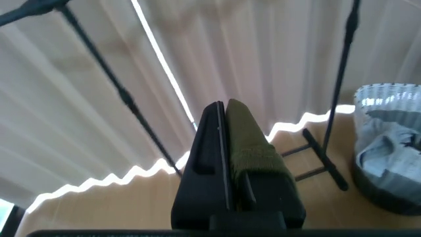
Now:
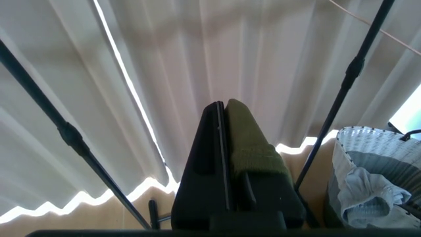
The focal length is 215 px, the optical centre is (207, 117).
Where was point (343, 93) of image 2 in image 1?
[346, 49]
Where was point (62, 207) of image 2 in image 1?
[122, 178]
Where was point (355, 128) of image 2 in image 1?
[374, 85]
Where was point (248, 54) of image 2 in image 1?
[260, 28]
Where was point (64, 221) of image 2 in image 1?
[125, 191]
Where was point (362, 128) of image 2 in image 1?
[382, 84]
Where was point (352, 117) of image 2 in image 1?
[383, 81]
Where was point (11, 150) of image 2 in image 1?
[84, 128]
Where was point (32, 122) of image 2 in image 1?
[97, 104]
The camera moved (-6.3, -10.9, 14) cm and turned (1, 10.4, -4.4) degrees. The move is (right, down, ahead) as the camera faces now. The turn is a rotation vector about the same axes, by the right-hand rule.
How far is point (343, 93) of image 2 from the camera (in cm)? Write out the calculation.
In image 1: (346, 49)
Lens distortion: small
Without the rotation = (346, 49) rotated by (-1, -10.4, 4.4) degrees = (300, 68)
Disparity in x = 300 - 343 = -43 px
Pixels from centre = 300 - 207 = 93 px
Depth = (focal length × move right - pixels from centre × move ahead) / disparity = (215 × (-6.3) - 93 × 14) / (-43) = (-1354.5 - 1302) / (-43) = -2656.5 / (-43) = 61.8 cm
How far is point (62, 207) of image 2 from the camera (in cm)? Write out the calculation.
In image 1: (122, 178)
Lens distortion: small
Without the rotation = (122, 178) rotated by (-1, -10.4, 4.4) degrees = (67, 179)
Disparity in y = 179 - 207 = -28 px
Pixels from centre = 179 - 117 = 62 px
Depth = (focal length × move down - pixels from centre × move ahead) / disparity = (215 × (-10.9) - 62 × 14) / (-28) = (-2343.5 - 868) / (-28) = -3211.5 / (-28) = 114.7 cm
